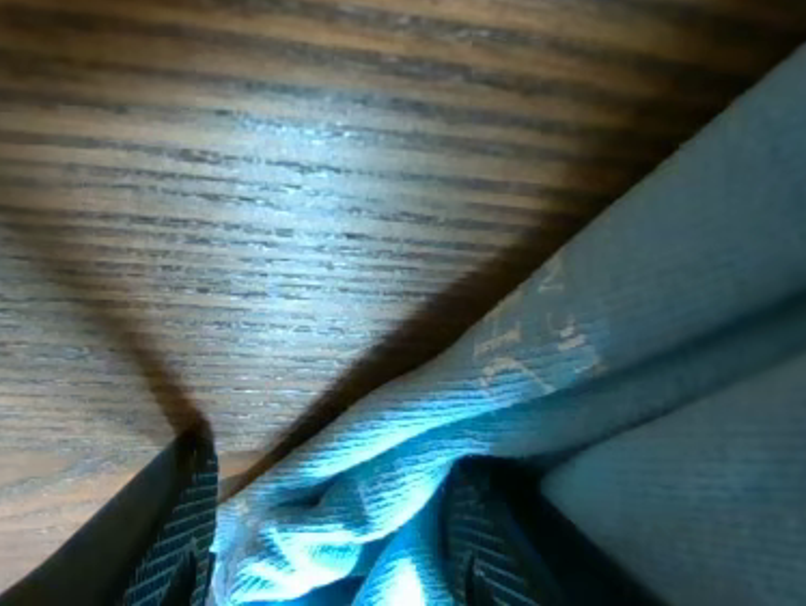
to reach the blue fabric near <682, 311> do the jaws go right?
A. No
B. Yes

B

